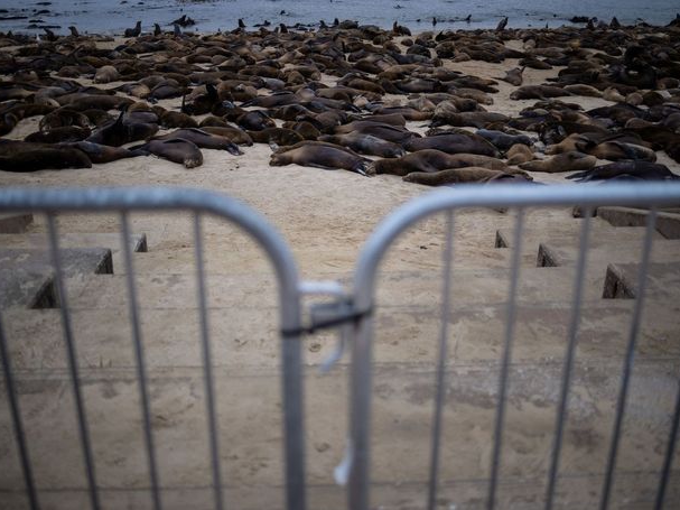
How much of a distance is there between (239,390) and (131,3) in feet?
189

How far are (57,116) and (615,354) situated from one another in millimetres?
10680

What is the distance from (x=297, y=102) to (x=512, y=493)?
37.5ft

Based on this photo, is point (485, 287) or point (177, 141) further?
point (177, 141)

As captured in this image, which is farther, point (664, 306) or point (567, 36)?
point (567, 36)

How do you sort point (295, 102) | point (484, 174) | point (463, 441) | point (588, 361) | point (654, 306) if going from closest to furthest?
point (463, 441), point (588, 361), point (654, 306), point (484, 174), point (295, 102)

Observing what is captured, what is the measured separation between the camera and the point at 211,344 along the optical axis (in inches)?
151

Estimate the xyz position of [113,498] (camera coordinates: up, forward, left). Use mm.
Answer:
(-983, 2553, 915)

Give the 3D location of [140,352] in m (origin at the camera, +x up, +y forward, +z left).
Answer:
(-0.32, 2.05, 0.65)

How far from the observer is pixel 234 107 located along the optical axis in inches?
493

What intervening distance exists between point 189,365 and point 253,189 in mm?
5061

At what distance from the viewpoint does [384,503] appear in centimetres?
251

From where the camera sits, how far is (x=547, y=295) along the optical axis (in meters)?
4.77

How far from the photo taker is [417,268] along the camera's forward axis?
19.5 ft

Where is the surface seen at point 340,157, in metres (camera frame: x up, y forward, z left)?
(1.46, 9.50, 0.00)

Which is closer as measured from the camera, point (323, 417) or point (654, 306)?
point (323, 417)

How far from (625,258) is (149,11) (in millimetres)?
47948

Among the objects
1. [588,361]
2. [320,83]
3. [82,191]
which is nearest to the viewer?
[82,191]

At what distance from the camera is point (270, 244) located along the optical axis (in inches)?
69.9

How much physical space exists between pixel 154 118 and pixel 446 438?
10247mm

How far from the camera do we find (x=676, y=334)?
4033 millimetres

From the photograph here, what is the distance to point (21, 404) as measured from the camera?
3.15 m

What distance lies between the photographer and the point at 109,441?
293cm
